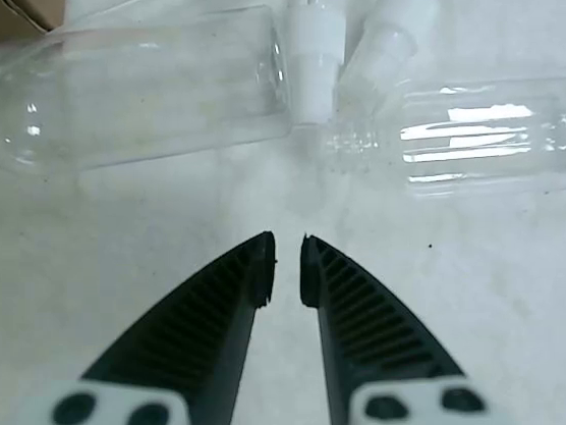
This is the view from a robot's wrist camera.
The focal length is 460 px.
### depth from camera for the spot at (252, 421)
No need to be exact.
about 17 cm

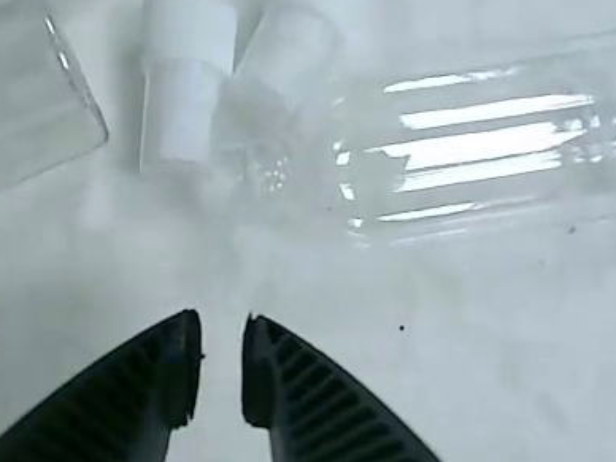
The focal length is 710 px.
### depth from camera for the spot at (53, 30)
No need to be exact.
about 19 cm

